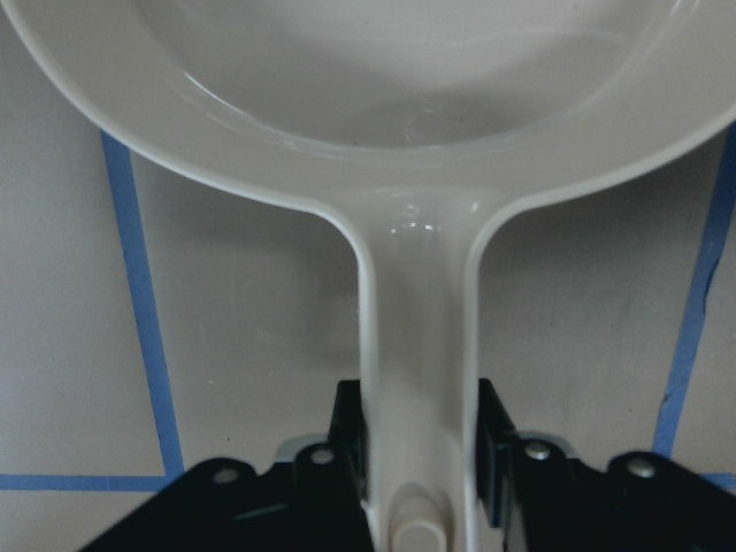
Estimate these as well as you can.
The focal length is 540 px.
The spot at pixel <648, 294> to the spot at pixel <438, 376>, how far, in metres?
0.13
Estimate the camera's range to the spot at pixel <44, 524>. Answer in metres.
0.27
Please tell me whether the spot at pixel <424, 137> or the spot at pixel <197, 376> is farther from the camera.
spot at pixel <197, 376>
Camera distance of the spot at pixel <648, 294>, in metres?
0.23
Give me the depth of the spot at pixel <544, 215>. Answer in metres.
0.22
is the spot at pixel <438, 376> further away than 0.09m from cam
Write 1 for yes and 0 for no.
1
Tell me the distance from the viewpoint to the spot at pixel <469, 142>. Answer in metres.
0.19
